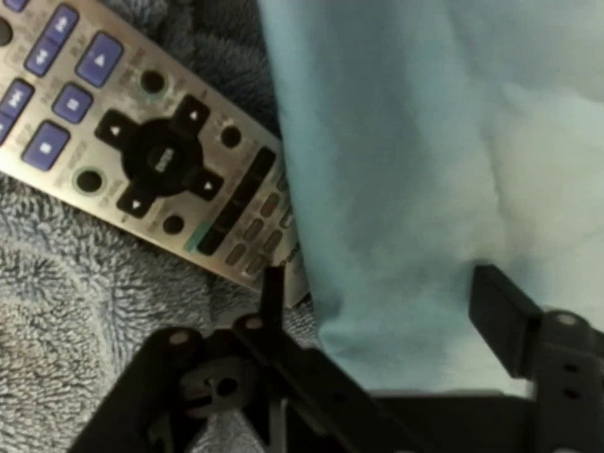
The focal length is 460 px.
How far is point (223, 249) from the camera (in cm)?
15.2
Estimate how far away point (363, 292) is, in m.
0.167
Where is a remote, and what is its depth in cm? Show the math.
Position in the image: (99, 151)
Edge pixels: (59, 198), (138, 31)
Span in pixels = sqrt((138 - 59)**2 + (198 - 31)**2) = 185 px
Physical span ~ 4.9 cm
Distance from the camera = focal length * physical span / span in pixels = 460 * 4.9 / 185 = 12.2 cm
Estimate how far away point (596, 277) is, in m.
0.186
